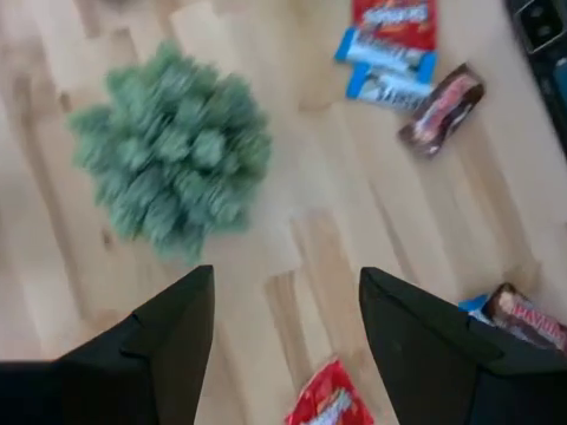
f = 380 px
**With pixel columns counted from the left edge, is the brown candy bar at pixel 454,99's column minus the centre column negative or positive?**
Positive

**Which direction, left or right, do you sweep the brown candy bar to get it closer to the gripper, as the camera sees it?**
Left

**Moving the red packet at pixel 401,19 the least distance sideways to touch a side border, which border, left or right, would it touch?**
Right

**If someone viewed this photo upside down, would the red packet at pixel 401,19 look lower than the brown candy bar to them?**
Yes

